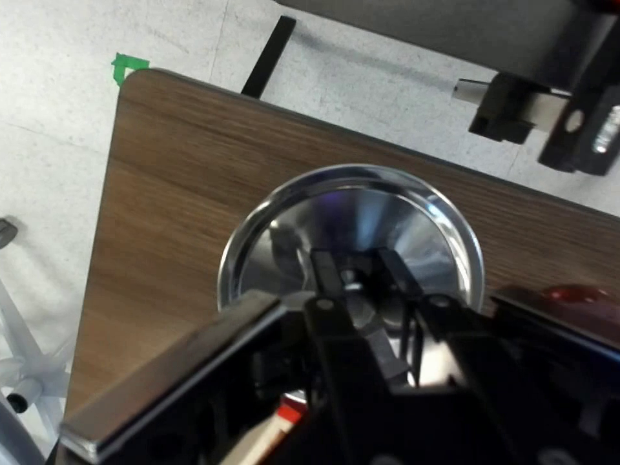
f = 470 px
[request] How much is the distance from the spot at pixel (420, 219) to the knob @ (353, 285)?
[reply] ~40 mm.
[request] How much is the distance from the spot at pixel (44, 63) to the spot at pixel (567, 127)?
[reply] ~1049 mm.
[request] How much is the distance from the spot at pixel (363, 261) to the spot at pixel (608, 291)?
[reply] ~168 mm.
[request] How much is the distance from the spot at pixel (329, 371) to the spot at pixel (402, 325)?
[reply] ~55 mm.
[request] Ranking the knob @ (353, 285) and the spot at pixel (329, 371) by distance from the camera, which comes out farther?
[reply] The knob @ (353, 285).
